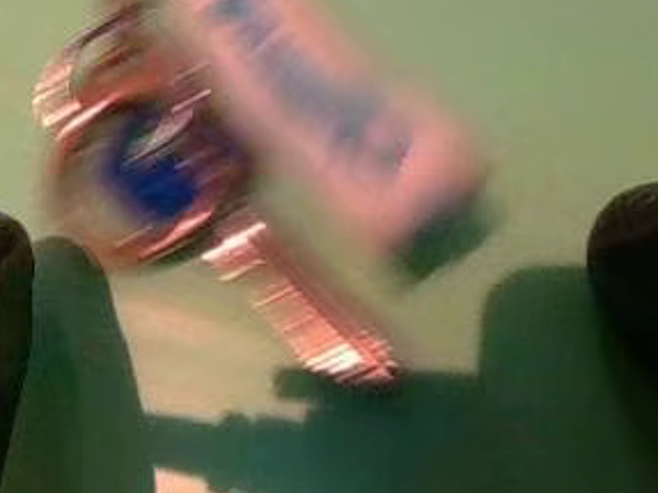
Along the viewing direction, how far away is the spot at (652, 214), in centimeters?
9.6 centimeters
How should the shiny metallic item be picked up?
Gently, by its narrow shaft
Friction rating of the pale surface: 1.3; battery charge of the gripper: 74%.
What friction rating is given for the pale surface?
The friction rating given for the pale surface is 1.3.
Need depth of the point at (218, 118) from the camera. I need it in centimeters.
11.6 centimeters
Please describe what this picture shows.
A blurred shiny metallic item with a blue patch and a pinkish tag-like object appear over a pale greenish surface, with dark gripper fingertips at the sides and shadows below.
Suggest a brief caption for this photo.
Blurry objects between dark gripper fingers
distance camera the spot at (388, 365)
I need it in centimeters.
10.9 centimeters
